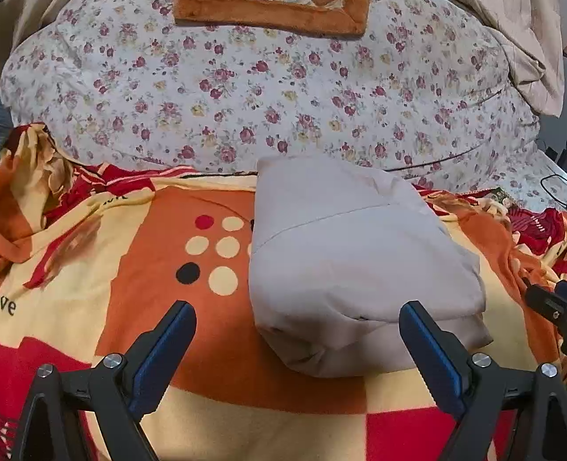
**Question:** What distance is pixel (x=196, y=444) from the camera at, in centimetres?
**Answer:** The depth is 13.7 centimetres.

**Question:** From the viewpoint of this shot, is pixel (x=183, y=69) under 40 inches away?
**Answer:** Yes

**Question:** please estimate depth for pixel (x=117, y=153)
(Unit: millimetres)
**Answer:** About 437 millimetres from the camera.

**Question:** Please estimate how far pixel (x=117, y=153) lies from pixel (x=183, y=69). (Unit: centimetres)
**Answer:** It's about 20.3 centimetres.

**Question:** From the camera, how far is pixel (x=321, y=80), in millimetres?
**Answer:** It's about 478 millimetres away.

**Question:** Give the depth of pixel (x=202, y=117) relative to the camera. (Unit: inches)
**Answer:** About 17.6 inches from the camera.

